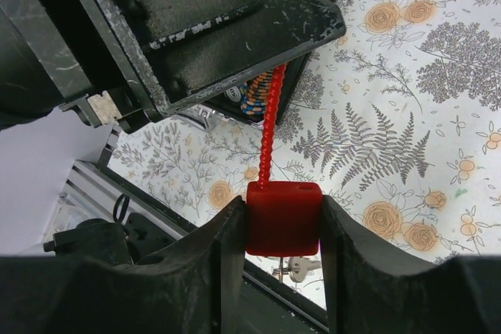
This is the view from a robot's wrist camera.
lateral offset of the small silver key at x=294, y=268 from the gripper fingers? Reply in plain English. For the small silver key at x=294, y=268: 13 mm to the right.
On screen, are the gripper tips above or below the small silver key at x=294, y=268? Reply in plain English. The gripper tips appear above the small silver key at x=294, y=268 in the image.
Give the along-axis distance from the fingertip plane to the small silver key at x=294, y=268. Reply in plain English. It's 55 mm.
